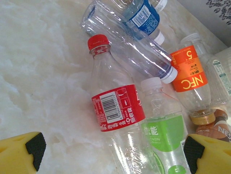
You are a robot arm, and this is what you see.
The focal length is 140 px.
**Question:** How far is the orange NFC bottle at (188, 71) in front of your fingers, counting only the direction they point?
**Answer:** Roughly 17.4cm ahead of the tips.

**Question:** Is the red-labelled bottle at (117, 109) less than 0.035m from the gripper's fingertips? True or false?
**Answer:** False

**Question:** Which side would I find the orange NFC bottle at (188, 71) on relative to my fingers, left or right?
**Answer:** Right, judging by the image.

